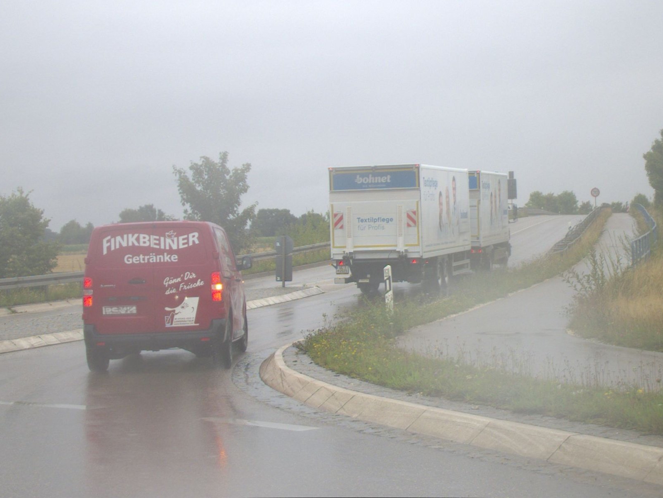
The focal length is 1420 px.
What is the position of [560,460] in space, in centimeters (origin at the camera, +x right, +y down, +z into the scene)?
(152, 139, 942)

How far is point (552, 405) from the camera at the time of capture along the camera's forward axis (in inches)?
427

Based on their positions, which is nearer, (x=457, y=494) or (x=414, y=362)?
(x=457, y=494)

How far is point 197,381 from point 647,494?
968 centimetres

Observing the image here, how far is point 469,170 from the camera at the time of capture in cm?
4279

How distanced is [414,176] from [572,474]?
2877 cm

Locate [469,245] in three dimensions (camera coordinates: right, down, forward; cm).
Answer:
(413, -9, 4257)

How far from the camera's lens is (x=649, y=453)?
8.87 metres

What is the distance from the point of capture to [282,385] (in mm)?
15497

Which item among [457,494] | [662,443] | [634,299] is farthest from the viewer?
[634,299]

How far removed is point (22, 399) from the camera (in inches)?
577

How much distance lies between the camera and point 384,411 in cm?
1216

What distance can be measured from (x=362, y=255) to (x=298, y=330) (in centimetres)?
2054

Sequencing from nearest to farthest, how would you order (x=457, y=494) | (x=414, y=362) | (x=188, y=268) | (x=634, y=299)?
(x=457, y=494) < (x=414, y=362) < (x=188, y=268) < (x=634, y=299)

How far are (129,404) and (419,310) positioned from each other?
5.68m

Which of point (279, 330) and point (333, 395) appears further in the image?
point (279, 330)

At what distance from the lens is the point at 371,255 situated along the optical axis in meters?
38.0

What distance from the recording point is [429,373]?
13672mm

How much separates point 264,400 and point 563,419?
14.3 ft

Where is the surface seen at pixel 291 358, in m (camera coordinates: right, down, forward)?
(-0.51, 1.36, 17.77)

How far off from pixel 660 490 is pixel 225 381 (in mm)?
9627

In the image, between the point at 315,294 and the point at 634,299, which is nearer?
the point at 634,299

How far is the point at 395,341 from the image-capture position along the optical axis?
18.8 m
